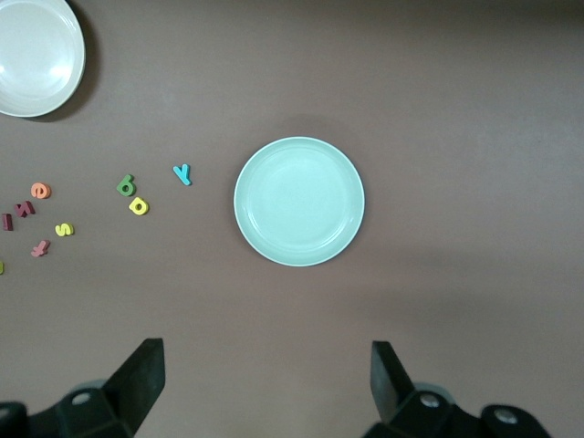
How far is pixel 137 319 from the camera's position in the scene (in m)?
0.606

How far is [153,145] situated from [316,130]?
0.258 metres

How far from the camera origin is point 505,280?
1.887ft

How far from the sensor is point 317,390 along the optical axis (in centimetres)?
61.5

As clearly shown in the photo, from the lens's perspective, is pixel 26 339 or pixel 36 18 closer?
pixel 36 18

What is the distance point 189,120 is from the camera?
0.550 metres

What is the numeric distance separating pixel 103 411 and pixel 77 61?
1.917 feet

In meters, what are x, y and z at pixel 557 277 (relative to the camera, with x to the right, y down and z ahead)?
(0.430, 0.094, 0.572)

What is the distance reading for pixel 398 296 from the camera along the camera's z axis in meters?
0.585

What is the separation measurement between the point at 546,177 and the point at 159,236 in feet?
2.054

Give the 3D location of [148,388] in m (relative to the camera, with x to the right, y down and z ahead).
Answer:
(-0.056, 0.064, 0.133)

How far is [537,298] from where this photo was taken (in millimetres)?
578

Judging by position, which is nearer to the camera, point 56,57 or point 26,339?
point 56,57

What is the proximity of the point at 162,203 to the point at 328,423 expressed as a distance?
18.89 inches

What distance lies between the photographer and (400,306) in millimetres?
587

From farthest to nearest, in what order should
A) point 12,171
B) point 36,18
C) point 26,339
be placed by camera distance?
1. point 26,339
2. point 12,171
3. point 36,18

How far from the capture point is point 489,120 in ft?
1.767

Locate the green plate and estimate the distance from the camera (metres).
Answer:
(299, 200), 0.558 metres
